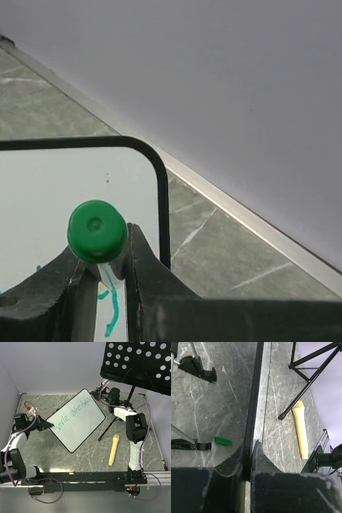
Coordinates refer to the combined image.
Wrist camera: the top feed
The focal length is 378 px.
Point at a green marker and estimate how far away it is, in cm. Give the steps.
Position in the image: (96, 230)
Edges: (97, 199), (97, 264)
Span in pixels = 264 − 199 = 65 px
True span ≈ 1.6 cm
Depth = focal length × true span / span in pixels = 378 × 1.6 / 65 = 9.3 cm
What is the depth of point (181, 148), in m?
0.47
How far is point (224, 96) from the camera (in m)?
0.37
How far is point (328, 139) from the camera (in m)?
0.31
